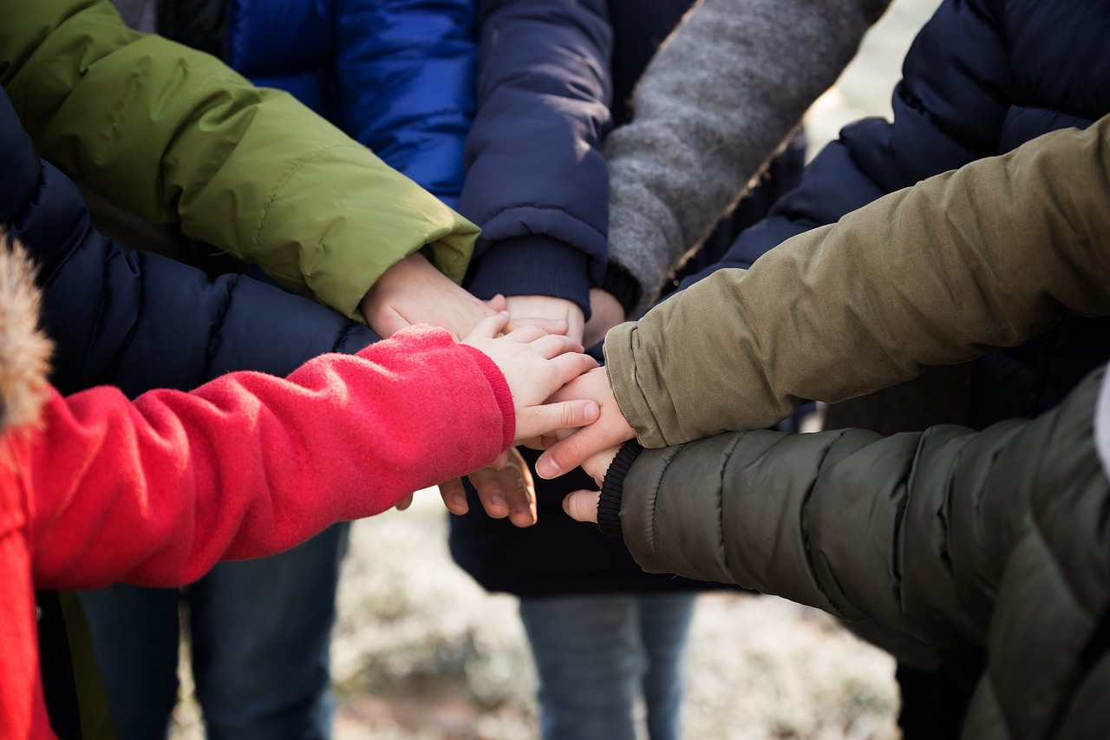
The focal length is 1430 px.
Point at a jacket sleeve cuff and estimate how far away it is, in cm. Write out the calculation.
Position in the image: (533, 270)
Edge pixels: (474, 265), (587, 274)
Span in pixels = sqrt((587 - 474)^2 + (274 - 265)^2) = 113 px
True span: about 7.8 cm
Distance from the camera = focal length * true span / span in pixels = 1430 * 7.8 / 113 = 98.7 cm
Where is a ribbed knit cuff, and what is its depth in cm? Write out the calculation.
Position in the image: (615, 489)
Edge pixels: (603, 533), (630, 440)
Span in pixels = sqrt((630 - 603)^2 + (533 - 440)^2) = 97 px
True span: about 6.0 cm
Distance from the camera = focal length * true span / span in pixels = 1430 * 6.0 / 97 = 88.5 cm
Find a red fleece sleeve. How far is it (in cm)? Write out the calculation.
Position in the image: (250, 461)
Edge pixels: (28, 519), (503, 395)
Span in pixels = sqrt((503 - 28)^2 + (519 - 395)^2) = 491 px
True span: about 26.8 cm
Distance from the camera = focal length * true span / span in pixels = 1430 * 26.8 / 491 = 78.1 cm
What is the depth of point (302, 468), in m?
0.796
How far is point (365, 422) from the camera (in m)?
0.807
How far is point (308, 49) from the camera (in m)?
1.042
